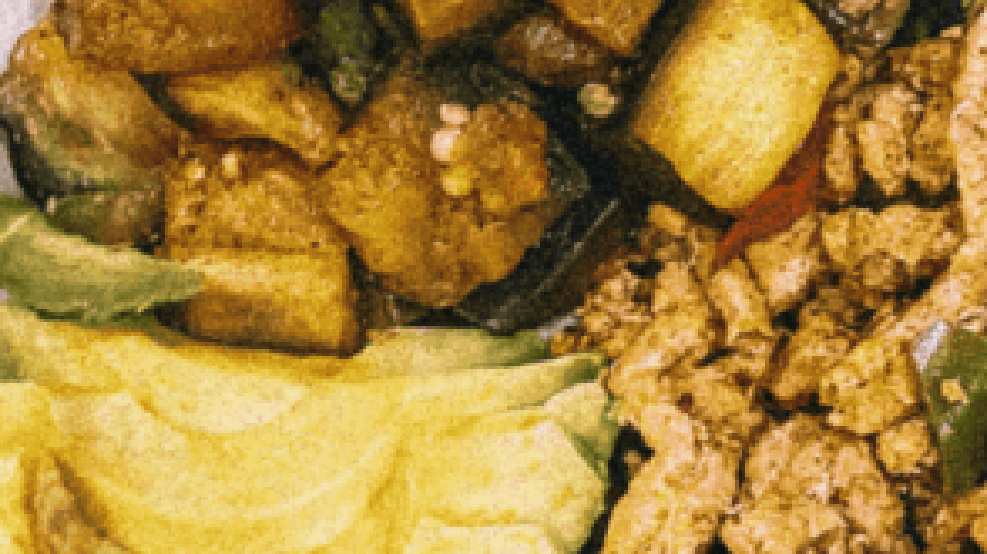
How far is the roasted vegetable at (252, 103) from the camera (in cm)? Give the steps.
Opposite edges: (163, 81), (342, 135)
Actual size ≈ 2.2 cm
Size in the image = √((342 - 163)² + (135 - 81)²) = 187 px
Focal length ≈ 3940 px
Depth = focal length × actual size / size in the image = 3940 × 2.2 / 187 = 46.4 cm
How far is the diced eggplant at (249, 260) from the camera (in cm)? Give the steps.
Opposite edges: (260, 145), (260, 346)
Actual size ≈ 2.4 cm
Size in the image = 346 - 145 = 201 px
Depth = focal length × actual size / size in the image = 3940 × 2.4 / 201 = 47.0 cm
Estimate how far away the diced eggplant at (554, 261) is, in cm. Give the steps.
Opposite edges: (488, 329), (628, 205)
Actual size ≈ 2.3 cm
Size in the image = √((628 - 488)² + (329 - 205)²) = 187 px
Depth = focal length × actual size / size in the image = 3940 × 2.3 / 187 = 48.5 cm
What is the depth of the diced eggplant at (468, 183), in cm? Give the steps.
Opposite edges: (525, 90), (365, 268)
Actual size ≈ 2.9 cm
Size in the image = √((525 - 365)² + (268 - 90)²) = 239 px
Depth = focal length × actual size / size in the image = 3940 × 2.9 / 239 = 47.8 cm
